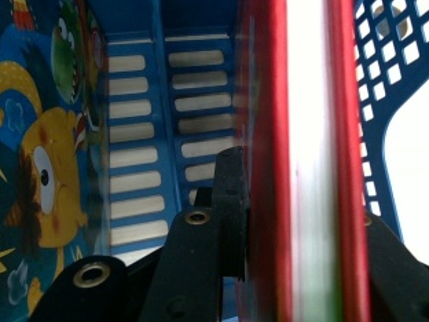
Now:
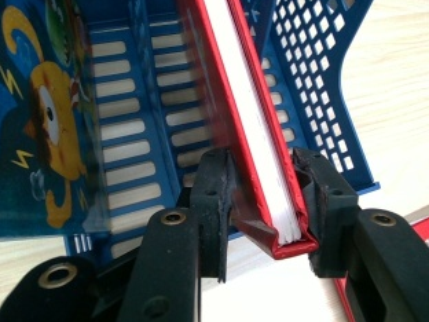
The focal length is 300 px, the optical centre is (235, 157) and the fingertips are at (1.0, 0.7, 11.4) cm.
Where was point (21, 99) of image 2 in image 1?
[4, 183]
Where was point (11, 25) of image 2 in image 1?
out of view
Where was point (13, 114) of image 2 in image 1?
out of view
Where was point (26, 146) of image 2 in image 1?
[6, 242]
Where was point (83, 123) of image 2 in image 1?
[88, 165]
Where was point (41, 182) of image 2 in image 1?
[24, 275]
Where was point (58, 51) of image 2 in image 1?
[63, 90]
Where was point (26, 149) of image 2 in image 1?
[6, 246]
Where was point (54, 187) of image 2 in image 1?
[41, 270]
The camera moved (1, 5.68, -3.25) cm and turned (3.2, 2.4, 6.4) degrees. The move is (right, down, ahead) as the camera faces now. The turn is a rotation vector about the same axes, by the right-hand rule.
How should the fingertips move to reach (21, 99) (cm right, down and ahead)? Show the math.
Same point in image 1: (4, 183)
Lens distortion: small
With the camera's turn undone = (4, 183) rotated by (-3.2, -2.4, -6.4) degrees = (-13, 229)
Shift in y = 229 − 99 = 130 px
Pixels from centre = 229 − 157 = 72 px
Depth = (focal length × move down − pixels from centre × move ahead) ÷ shift = (300 × 5.68 − 72 × (-3.25)) ÷ 130 = (1704 − (-234)) ÷ 130 = 1938 ÷ 130 = 14.9 cm
Right of the camera = (x − centre x) × depth ÷ focal length = (21 − 235) × 14.9 ÷ 300 = -10.6 cm
Down from the camera = (y − centre y) × depth ÷ focal length = (99 − 157) × 14.9 ÷ 300 = -2.9 cm
From the fingertips = (right, down, depth) − fingertips = (-10.6, -2.9, 14.9) − (1.0, 0.7, 11.4) = (-11.6, -3.6, 3.5) cm
Is that point where the fingertips would close? no
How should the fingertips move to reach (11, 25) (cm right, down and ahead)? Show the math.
Same point in image 1: out of view, so can't triangulate
Estimated depth ≈ 15.0 cm
Right of the camera ≈ -11.4 cm
Down from the camera ≈ -6.7 cm
From the fingertips = (right, down, depth) − fingertips = (-11.4, -6.7, 15.0) − (1.0, 0.7, 11.4) = (-12.4, -7.4, 3.6) cm
Is that point where the fingertips would close? no
